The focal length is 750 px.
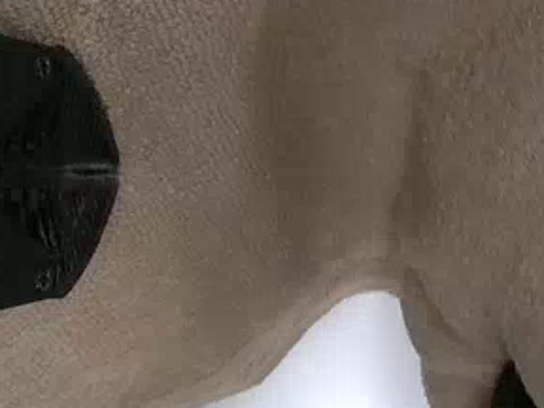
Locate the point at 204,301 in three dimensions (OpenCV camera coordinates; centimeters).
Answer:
(-2.2, 3.3, 25.8)

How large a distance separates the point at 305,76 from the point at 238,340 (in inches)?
4.22

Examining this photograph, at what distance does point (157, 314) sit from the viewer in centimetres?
25.0

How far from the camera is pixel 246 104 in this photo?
0.223m

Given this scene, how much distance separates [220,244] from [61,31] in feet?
0.296

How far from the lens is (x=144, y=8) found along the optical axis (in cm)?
19.2

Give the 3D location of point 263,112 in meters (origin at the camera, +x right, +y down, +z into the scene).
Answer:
(-0.002, -0.028, 0.226)

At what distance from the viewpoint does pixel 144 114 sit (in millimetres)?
210

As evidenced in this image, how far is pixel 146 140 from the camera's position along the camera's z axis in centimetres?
21.4

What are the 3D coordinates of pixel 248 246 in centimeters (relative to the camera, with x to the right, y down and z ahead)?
(-0.7, 1.4, 25.5)

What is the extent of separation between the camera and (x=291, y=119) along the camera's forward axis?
0.229 meters

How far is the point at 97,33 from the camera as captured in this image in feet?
0.625

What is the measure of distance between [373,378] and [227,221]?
7.19 inches

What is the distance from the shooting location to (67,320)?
231 millimetres

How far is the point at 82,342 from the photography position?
0.782 feet
